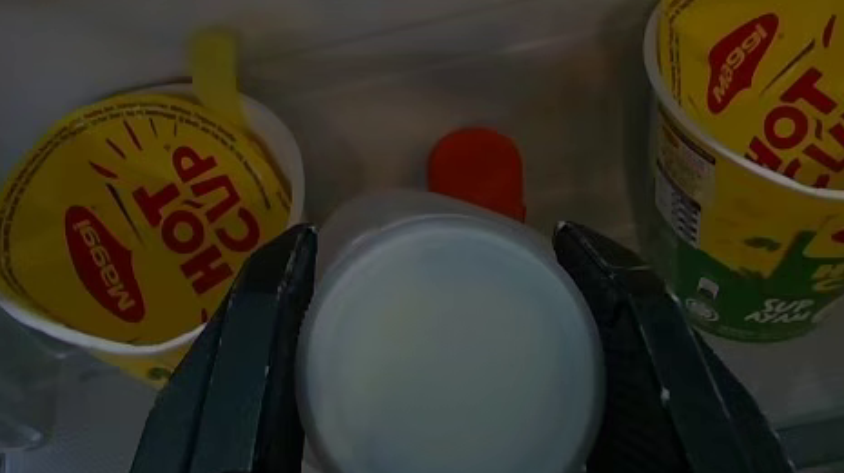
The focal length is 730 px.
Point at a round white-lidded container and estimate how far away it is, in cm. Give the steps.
Position in the image: (451, 361)
Edges: (302, 340), (603, 390)
Span in pixels = √((603 − 302)² + (390 − 340)²) = 305 px
Real span ≈ 3.4 cm
Distance from the camera = focal length × real span ÷ span in pixels = 730 × 3.4 ÷ 305 = 8.1 cm
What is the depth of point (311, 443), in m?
0.08
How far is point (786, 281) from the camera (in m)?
0.20
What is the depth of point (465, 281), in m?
0.08
